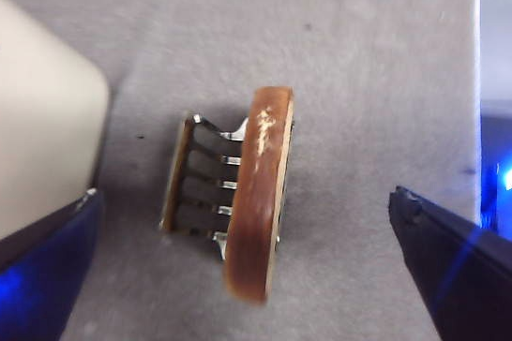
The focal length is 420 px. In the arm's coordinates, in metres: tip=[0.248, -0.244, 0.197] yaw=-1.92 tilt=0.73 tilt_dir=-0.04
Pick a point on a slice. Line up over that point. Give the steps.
Slice: pixel (260, 192)
Spot straight below the gripper: (319, 236)
Gap right in the image: about -0.009 m
Gap up in the image: about 0.011 m
Image right, in the arm's axes = (cos(yaw), sin(yaw)) = (cos(-1.92), sin(-1.92)) = (-0.342, -0.940)
Image up, in the arm's axes = (-sin(yaw), cos(yaw)) = (0.940, -0.342)
Move = gap right * image right + gap up * image up = -0.009 * (-0.342, -0.940) + 0.011 * (0.940, -0.342) = (0.013, 0.005) m
New position = tip + move = (0.248, -0.244) + (0.013, 0.005) = (0.261, -0.239) m
Distance to move = sqrt(0.013^2 + 0.005^2) = 0.014 m
Lined up already (within 0.02 m)? 0.014 < 0.02, so yes
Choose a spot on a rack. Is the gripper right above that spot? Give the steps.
Rack: pixel (196, 182)
Spot straight below the gripper: (319, 236)
Gap right in the image: about -0.093 m
Gap up in the image: about 0.042 m
Image right, in the arm's axes = (cos(yaw), sin(yaw)) = (cos(-1.92), sin(-1.92)) = (-0.342, -0.940)
Image up, in the arm's axes = (-sin(yaw), cos(yaw)) = (0.940, -0.342)
Move = gap right * image right + gap up * image up = -0.093 * (-0.342, -0.940) + 0.042 * (0.940, -0.342) = (0.071, 0.073) m
New position = tip + move = (0.248, -0.244) + (0.071, 0.073) = (0.319, -0.171) m
Distance to move = sqrt(0.071^2 + 0.073^2) = 0.102 m
Lined up (within 0.02 m)? 0.102 >= 0.02, so no
